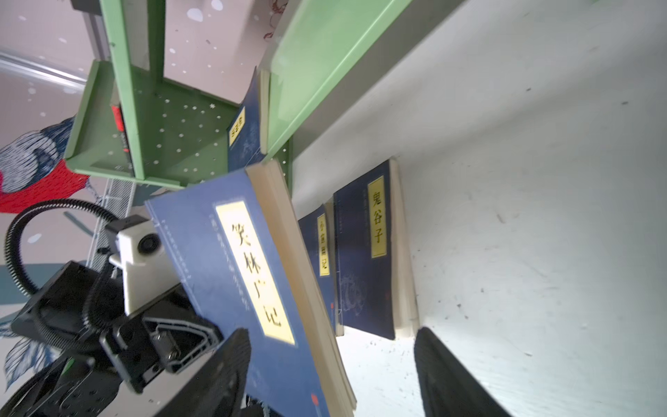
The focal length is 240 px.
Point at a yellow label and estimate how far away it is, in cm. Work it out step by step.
Position in the image: (232, 212)
Opposite edges: (229, 203), (281, 340)
Apparent size = √((281 − 229)² + (340 − 203)²) = 147 px
Actual size ≈ 9.2 cm
Distance from the camera = focal length × actual size ÷ apparent size = 240 × 9.2 ÷ 147 = 15.0 cm
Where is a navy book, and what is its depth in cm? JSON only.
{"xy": [209, 222], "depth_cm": 15.5}
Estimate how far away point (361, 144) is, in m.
0.352
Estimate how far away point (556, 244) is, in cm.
16.2
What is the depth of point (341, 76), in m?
0.200
